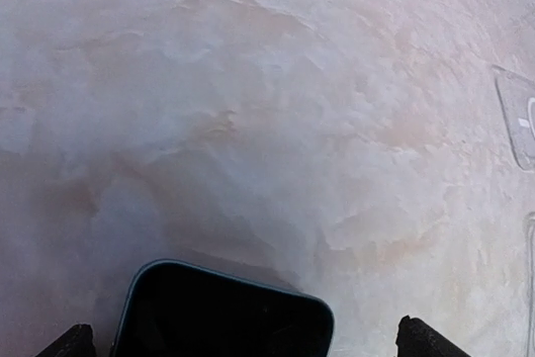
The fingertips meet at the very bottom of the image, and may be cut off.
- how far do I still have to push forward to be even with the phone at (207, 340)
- 0.8 cm.
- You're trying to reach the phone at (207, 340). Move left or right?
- Left.
